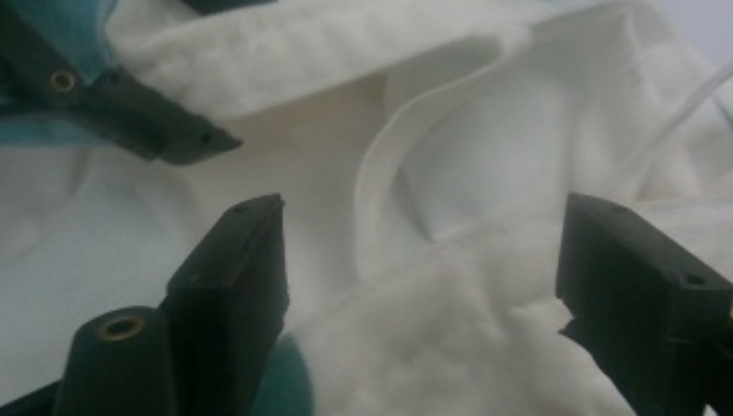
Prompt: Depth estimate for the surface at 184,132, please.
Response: 15.4 cm.

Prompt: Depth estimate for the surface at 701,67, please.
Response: 25.1 cm.

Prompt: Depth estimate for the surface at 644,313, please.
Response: 7.3 cm.

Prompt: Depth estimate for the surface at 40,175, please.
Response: 21.4 cm.

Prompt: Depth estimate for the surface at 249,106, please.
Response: 15.8 cm.

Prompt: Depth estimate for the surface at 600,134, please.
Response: 23.0 cm.

